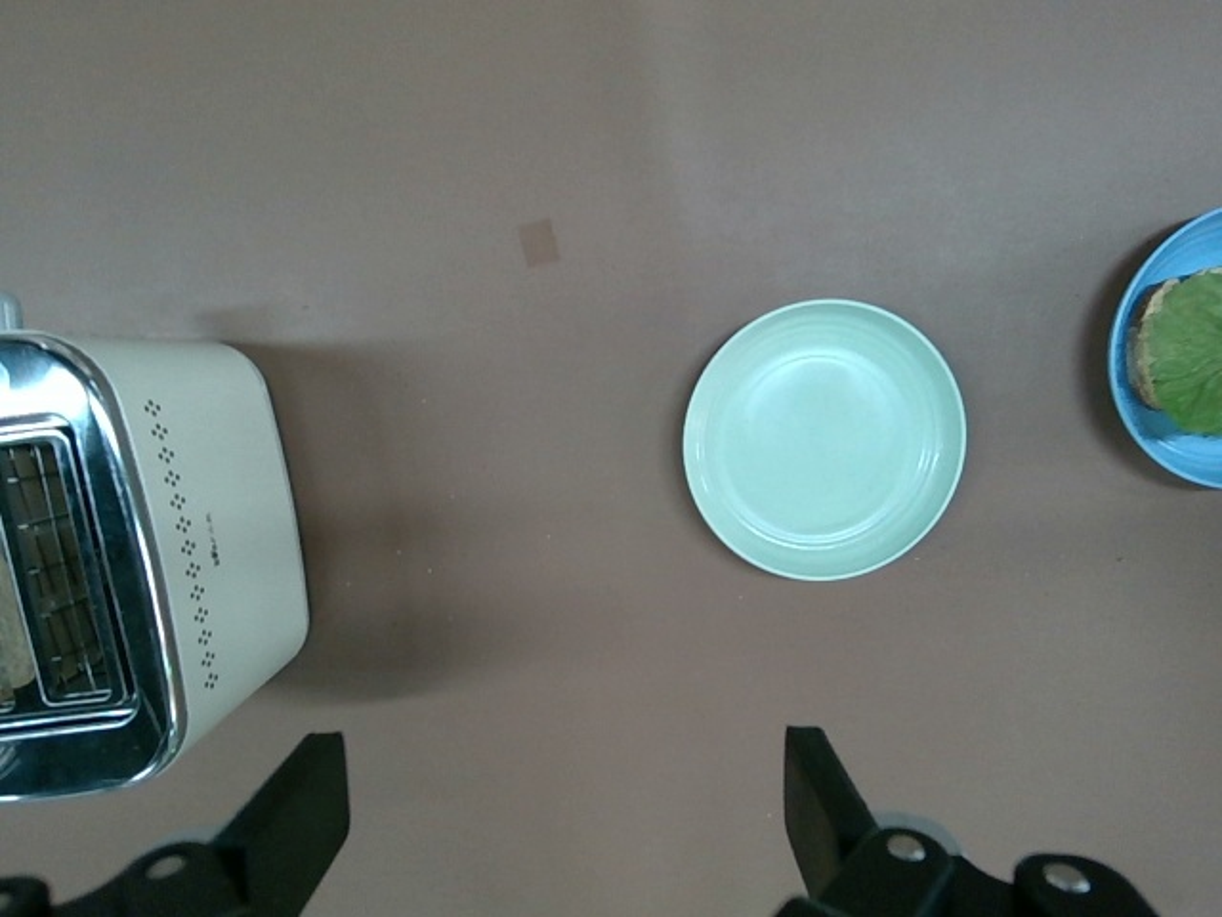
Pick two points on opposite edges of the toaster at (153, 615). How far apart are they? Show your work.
True span ≈ 24.4 cm
Opposite edges: (153, 342), (153, 774)
Span in the image = 774 - 342 = 432 px
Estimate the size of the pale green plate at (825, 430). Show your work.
True span ≈ 20.0 cm
Opposite edges: (684, 440), (965, 440)
Span in the image = 965 - 684 = 281 px
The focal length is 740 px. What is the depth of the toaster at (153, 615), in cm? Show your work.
Distance from the camera = focal length * true span / span in the image = 740 * 24.4 / 432 = 41.8 cm
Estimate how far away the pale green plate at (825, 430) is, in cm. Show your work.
Distance from the camera = focal length * true span / span in the image = 740 * 20.0 / 281 = 52.7 cm
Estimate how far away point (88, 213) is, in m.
0.533
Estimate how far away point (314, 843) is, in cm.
13.4
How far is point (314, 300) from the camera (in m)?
0.539
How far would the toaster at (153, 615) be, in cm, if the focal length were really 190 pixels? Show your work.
Distance from the camera = focal length * true span / span in the image = 190 * 24.4 / 432 = 10.7 cm
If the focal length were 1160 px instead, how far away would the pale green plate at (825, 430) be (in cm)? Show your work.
Distance from the camera = focal length * true span / span in the image = 1160 * 20.0 / 281 = 82.6 cm
